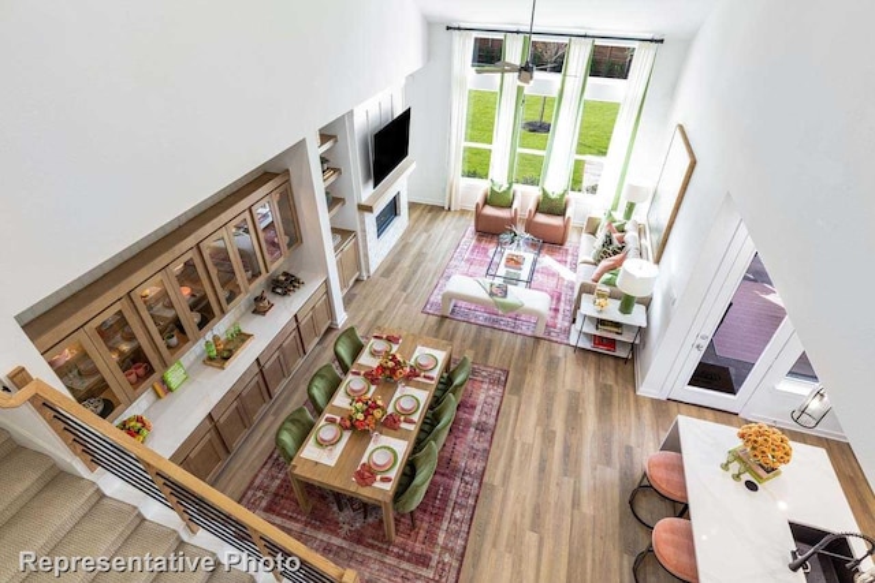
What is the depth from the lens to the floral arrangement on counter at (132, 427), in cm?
343.8
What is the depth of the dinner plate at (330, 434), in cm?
387.9
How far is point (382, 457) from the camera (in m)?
3.729
